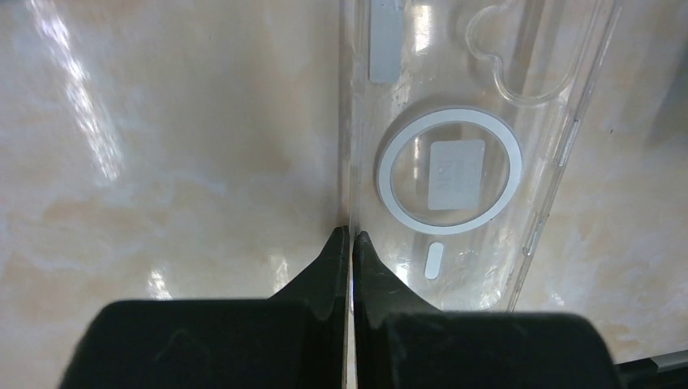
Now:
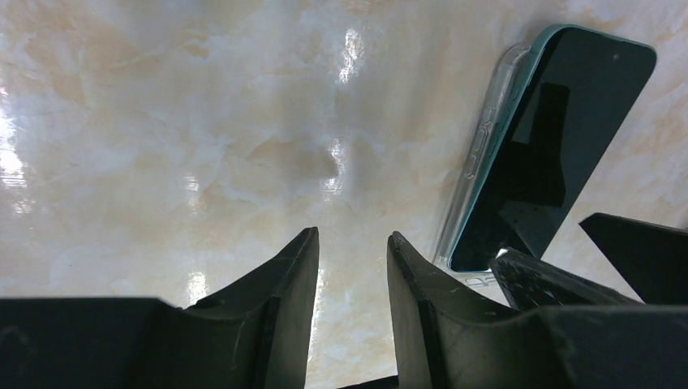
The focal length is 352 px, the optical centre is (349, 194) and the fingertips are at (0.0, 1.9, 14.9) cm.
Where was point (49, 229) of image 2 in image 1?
out of view
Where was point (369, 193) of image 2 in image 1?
[230, 242]
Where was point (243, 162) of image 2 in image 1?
[38, 229]
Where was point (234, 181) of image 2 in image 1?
[39, 250]
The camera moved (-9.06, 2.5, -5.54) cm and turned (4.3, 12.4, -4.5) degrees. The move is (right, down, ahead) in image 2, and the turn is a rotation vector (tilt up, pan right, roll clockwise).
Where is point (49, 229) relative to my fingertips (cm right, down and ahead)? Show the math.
Match in image 1: out of view, so can't triangulate
Estimated depth ≈ 13.6 cm
Right of the camera ≈ -11.8 cm
Down from the camera ≈ 1.4 cm
Offset = (right, down, depth) − fingertips = (-11.8, 1.4, 13.6) − (0.0, 1.9, 14.9) = (-11.8, -0.5, -1.3) cm
If I closed now, would that point be between the fingertips? no
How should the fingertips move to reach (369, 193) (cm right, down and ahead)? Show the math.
Match in image 1: (230, 242)
Lens distortion: small
With the camera's turn undone = (230, 242) rotated by (-4.3, -12.4, 4.5) degrees = (129, 262)
Disparity in x = 129 − 369 = -240 px
Pixels from centre = 129 − 349 = -220 px
Depth = (focal length × move right − pixels from centre × move ahead) ÷ disparity = (352 × (-9.06) − (-220) × (-5.54)) ÷ (-240) = (-3189.12 − 1218.8) ÷ (-240) = -4407.92 ÷ (-240) = 18.4 cm
Right of the camera = (x − centre x) × depth ÷ focal length = (369 − 349) × 18.4 ÷ 352 = 1.0 cm
Down from the camera = (y − centre y) × depth ÷ focal length = (193 − 194) × 18.4 ÷ 352 = -0.1 cm
Offset = (right, down, depth) − fingertips = (1.0, -0.1, 18.4) − (0.0, 1.9, 14.9) = (1.0, -2.0, 3.5) cm
If I closed now, would that point be between the fingertips? no
